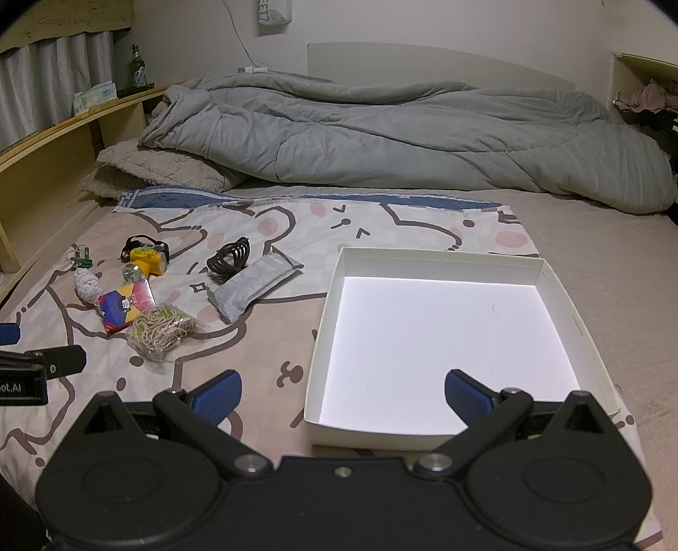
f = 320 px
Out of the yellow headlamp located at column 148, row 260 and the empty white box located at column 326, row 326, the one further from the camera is the yellow headlamp.
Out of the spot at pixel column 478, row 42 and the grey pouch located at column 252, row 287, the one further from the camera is the spot at pixel column 478, row 42.
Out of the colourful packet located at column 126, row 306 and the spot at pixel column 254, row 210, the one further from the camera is the spot at pixel column 254, row 210.
